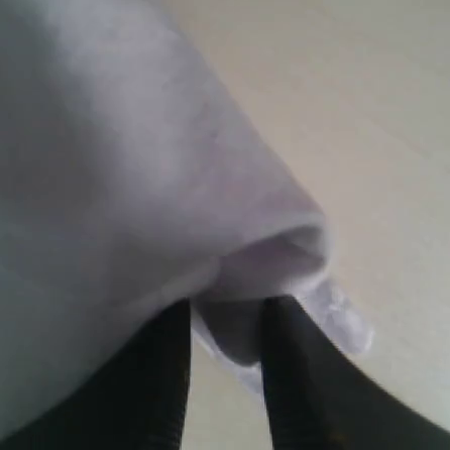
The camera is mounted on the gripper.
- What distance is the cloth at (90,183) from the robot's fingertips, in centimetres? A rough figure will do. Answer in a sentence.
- The cloth at (90,183) sits 5 centimetres from the gripper's fingertips.
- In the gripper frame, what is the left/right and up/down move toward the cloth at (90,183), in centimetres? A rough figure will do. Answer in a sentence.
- To center the cloth at (90,183) on the tool axis, the gripper moves 3 centimetres left and 3 centimetres up.
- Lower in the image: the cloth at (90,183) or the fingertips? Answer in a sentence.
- The fingertips are lower in the image.
